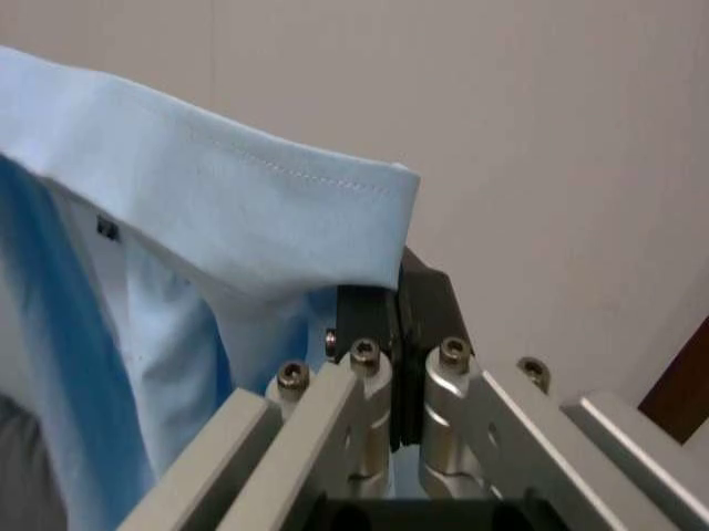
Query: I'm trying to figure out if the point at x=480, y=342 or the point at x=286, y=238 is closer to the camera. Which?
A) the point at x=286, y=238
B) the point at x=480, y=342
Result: A
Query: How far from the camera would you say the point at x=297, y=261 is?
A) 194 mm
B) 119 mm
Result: B
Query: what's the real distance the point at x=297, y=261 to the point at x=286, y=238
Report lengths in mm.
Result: 7 mm
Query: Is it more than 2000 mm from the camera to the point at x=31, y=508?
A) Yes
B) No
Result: B
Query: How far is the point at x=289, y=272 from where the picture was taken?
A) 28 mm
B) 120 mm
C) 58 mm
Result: B
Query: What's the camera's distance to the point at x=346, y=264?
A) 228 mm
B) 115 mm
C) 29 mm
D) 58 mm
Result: B
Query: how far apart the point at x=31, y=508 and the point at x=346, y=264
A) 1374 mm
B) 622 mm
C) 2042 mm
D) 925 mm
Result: D
